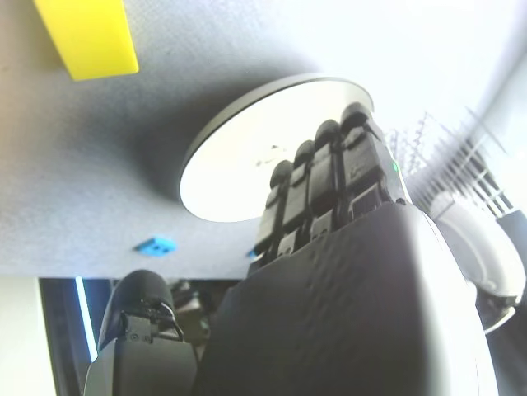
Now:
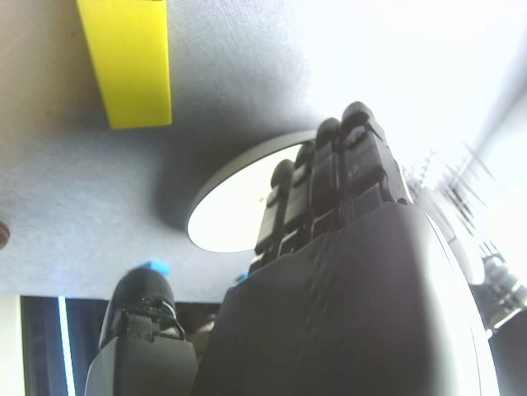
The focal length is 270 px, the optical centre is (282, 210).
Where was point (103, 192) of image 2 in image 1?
[86, 162]
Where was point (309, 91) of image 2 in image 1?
[295, 29]
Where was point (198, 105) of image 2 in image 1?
[170, 51]
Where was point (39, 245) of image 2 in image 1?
[34, 223]
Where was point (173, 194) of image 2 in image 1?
[162, 161]
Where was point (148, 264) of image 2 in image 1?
[152, 240]
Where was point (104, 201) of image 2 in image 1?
[90, 172]
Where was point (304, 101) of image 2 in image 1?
[290, 41]
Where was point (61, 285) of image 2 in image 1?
[67, 266]
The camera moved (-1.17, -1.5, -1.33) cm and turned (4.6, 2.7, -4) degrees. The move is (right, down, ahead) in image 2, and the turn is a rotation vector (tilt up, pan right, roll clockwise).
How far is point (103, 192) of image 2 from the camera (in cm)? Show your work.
Same point in image 1: (86, 162)
Lens distortion: small
With the camera's turn undone = (86, 162) rotated by (-4.6, -2.7, 4) degrees = (72, 169)
Parallax in x = 72 - 103 = -31 px
Pixels from centre = 72 - 282 = -210 px
Depth = (focal length * move right - pixels from centre * move ahead) / parallax = (270 * (-1.17) - (-210) * (-1.33)) / (-31) = (-315.9 - 279.3) / (-31) = -595.2 / (-31) = 19.2 cm
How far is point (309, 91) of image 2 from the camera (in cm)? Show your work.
Same point in image 1: (295, 29)
Lens distortion: small
With the camera's turn undone = (295, 29) rotated by (-4.6, -2.7, 4) degrees = (293, 60)
Parallax in y = 60 - 91 = -31 px
Pixels from centre = 60 - 210 = -150 px
Depth = (focal length * move down - pixels from centre * move ahead) / parallax = (270 * (-1.5) - (-150) * (-1.33)) / (-31) = (-405 - 199.5) / (-31) = -604.5 / (-31) = 19.5 cm
